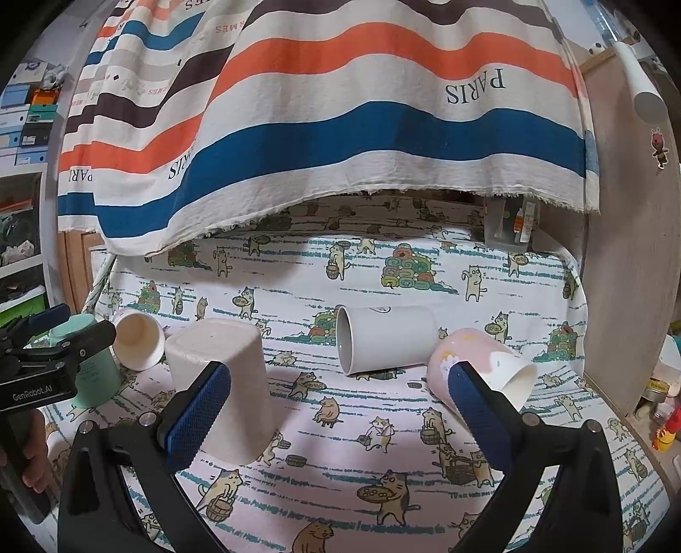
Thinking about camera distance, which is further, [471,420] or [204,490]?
[204,490]

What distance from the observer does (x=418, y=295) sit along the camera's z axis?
1.168 ft

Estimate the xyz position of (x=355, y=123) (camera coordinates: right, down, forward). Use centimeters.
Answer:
(1.7, -19.8, 27.1)

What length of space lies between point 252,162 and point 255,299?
0.714ft

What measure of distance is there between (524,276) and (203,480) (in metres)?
0.45

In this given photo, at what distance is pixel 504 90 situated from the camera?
21.4 cm

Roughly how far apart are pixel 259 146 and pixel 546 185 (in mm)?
357

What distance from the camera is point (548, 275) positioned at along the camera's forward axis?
31.3cm

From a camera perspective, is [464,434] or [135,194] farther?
[135,194]

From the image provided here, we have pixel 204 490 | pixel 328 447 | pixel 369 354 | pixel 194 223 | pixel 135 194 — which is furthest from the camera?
pixel 135 194

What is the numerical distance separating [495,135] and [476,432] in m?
0.34

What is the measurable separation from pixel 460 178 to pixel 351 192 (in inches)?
6.97

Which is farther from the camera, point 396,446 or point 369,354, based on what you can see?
point 369,354

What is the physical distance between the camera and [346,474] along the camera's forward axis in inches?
6.49

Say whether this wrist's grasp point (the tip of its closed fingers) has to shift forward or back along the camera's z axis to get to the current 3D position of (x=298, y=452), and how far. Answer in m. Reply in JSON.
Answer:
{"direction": "forward", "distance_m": 0.056}

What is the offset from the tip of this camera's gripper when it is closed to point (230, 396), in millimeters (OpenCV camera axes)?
(-74, 36, 22)

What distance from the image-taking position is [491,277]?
0.33m

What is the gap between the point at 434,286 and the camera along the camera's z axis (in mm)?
350

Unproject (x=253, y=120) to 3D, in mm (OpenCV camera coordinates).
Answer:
(-103, -196, 250)

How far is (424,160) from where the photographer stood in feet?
1.00

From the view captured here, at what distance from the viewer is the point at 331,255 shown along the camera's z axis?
1.214ft

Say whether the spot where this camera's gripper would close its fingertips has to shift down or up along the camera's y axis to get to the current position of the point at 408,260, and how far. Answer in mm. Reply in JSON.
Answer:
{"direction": "up", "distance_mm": 74}

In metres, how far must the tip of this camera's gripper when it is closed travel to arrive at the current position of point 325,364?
0.21

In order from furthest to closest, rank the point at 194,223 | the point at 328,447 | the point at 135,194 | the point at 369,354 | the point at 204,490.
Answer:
the point at 135,194
the point at 194,223
the point at 369,354
the point at 328,447
the point at 204,490

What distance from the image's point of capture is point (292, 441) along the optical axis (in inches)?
7.77

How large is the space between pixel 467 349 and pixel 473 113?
0.33 metres

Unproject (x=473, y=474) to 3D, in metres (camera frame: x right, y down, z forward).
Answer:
(0.109, 0.154, 0.153)
